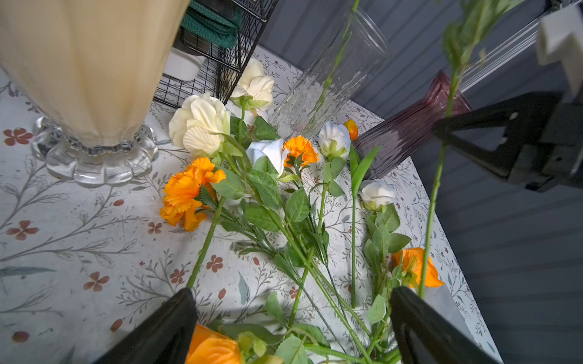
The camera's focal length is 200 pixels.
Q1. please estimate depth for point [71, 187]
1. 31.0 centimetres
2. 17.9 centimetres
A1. 2

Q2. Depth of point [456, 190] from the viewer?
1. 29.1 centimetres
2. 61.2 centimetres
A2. 2

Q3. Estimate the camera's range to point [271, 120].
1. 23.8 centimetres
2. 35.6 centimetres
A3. 2

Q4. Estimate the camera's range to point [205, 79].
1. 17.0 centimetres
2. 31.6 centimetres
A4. 2

